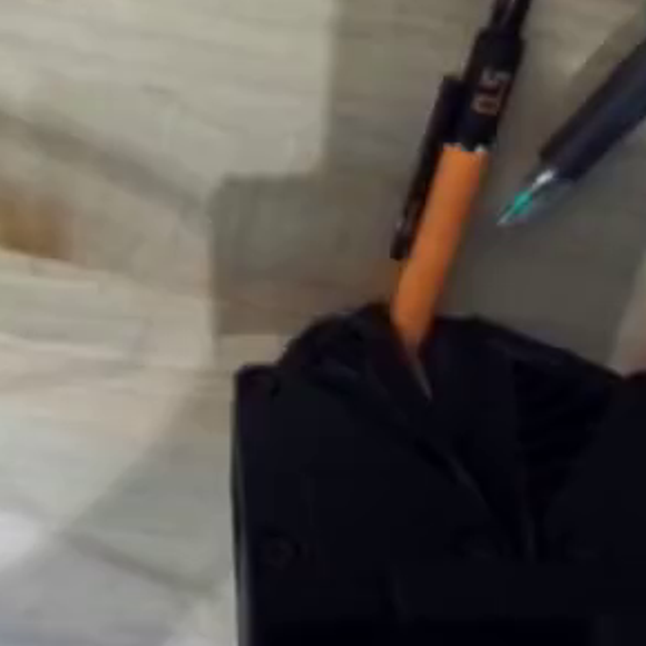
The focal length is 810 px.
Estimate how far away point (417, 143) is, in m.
0.18
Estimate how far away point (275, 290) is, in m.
0.20
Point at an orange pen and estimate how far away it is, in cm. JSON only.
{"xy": [475, 96], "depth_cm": 16.9}
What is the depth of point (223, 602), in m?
0.27
